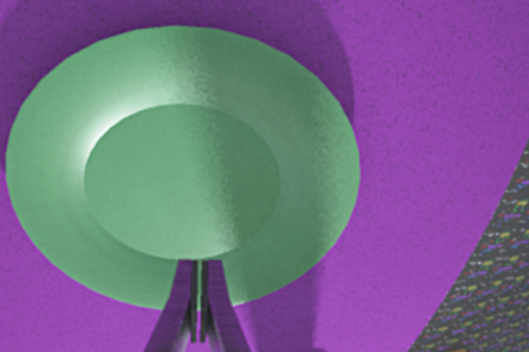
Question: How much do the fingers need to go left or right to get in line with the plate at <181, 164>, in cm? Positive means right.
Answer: -1.1

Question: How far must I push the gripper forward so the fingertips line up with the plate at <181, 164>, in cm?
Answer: 8.5

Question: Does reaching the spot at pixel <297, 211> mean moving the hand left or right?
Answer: right

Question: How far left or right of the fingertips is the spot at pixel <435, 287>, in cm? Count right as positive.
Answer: +19.4

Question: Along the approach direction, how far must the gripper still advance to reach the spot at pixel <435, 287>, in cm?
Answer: 9.7

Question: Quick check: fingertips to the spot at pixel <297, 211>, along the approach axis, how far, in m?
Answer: 0.082

